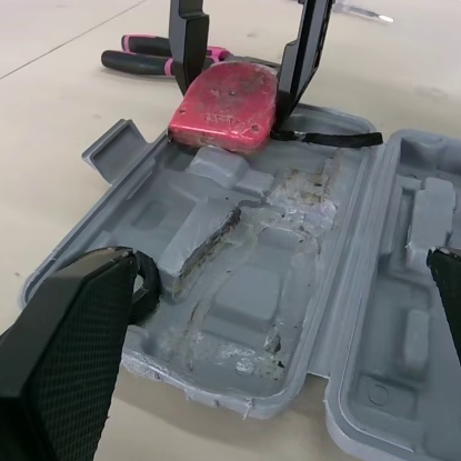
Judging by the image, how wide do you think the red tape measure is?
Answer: ~0.056 metres
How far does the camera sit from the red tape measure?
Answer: ~0.262 metres
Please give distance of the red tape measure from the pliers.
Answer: ~0.139 metres
